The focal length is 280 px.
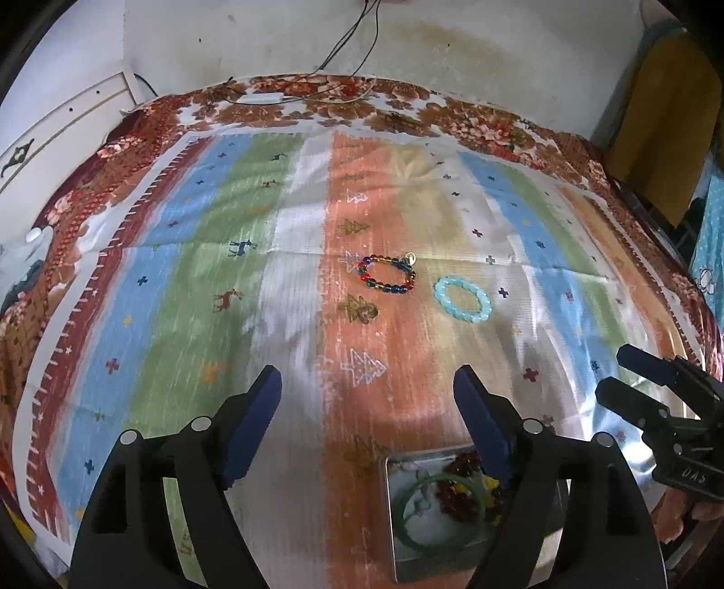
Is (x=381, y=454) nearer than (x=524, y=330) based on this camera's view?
Yes

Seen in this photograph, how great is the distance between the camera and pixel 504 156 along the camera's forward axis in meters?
0.664

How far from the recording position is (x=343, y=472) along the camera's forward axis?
0.188m

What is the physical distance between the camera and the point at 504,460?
64 mm

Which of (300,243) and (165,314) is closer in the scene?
(165,314)

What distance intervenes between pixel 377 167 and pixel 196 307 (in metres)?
0.394

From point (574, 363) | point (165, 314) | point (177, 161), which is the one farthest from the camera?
point (177, 161)

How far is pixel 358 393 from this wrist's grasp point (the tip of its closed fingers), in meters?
0.113

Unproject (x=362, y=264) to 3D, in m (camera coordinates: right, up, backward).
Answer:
(-0.006, 0.041, -0.329)

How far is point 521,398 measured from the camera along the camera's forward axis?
0.249m

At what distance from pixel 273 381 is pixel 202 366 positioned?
16.2 cm

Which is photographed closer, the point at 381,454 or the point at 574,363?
the point at 381,454

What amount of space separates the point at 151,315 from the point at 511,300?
17.09 inches

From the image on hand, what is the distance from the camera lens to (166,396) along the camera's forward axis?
19.2cm

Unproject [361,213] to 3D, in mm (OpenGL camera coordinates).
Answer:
(-8, 123, -388)

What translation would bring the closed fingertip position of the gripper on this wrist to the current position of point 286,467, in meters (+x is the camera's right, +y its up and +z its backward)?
(-0.062, -0.095, -0.050)

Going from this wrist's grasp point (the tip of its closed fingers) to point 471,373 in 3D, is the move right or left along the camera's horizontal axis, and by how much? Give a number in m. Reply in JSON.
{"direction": "right", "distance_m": 0.042}

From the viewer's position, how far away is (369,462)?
197mm

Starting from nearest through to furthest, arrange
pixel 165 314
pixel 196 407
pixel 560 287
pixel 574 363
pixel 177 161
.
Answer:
pixel 196 407 → pixel 165 314 → pixel 574 363 → pixel 560 287 → pixel 177 161

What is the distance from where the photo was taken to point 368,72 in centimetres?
72.5

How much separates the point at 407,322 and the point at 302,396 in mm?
131

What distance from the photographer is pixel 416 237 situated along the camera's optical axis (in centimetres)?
37.1

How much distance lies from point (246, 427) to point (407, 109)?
35.10 inches

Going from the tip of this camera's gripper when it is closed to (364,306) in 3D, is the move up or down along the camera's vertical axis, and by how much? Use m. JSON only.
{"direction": "up", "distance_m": 0.027}

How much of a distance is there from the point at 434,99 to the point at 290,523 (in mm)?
1053

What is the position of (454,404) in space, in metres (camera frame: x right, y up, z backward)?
(0.081, -0.098, -0.237)

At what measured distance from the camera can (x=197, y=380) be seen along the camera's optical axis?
0.687 ft
